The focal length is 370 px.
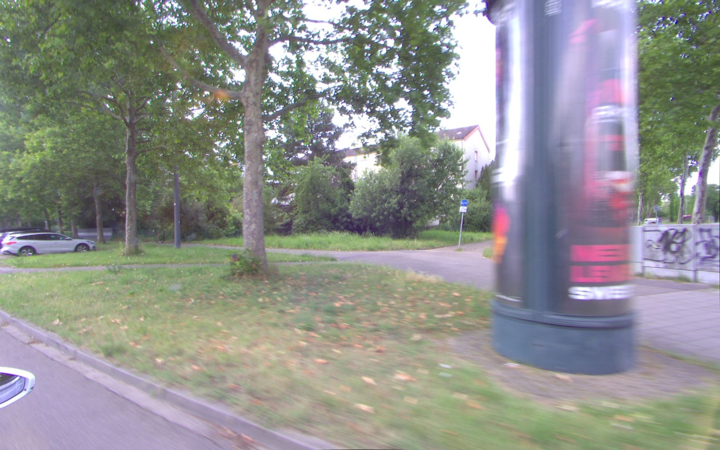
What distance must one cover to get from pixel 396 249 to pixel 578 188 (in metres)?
18.1

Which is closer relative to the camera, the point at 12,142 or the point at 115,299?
the point at 115,299

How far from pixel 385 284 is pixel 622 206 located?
5814 mm

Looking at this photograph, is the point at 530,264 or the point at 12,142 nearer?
the point at 530,264

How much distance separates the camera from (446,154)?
29.0 metres

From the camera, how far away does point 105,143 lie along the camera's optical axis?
24.7 meters

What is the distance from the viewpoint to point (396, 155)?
25240 millimetres

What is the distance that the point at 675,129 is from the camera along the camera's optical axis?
39.3ft

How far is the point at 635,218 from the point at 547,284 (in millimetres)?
1175

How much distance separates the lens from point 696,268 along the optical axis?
9158 mm

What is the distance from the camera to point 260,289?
7.87 meters

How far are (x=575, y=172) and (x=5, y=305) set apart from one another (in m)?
9.51

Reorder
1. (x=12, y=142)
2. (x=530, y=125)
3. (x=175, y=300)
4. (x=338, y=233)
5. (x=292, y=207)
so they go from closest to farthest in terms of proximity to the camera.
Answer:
1. (x=530, y=125)
2. (x=175, y=300)
3. (x=338, y=233)
4. (x=12, y=142)
5. (x=292, y=207)

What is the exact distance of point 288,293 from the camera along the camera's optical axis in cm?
733

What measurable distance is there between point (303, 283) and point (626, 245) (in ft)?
21.3

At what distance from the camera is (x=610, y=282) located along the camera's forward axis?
3691mm

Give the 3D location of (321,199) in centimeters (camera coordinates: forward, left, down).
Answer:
(3458, 364, -290)

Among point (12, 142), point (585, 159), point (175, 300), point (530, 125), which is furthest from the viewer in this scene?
point (12, 142)

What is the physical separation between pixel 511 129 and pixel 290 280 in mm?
6577

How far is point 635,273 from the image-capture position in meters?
3.81

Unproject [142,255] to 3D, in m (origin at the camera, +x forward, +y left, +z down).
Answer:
(16.80, 9.93, 1.04)

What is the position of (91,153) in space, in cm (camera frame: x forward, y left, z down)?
(2261, 1653, -464)

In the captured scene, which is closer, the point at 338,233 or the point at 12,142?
the point at 338,233
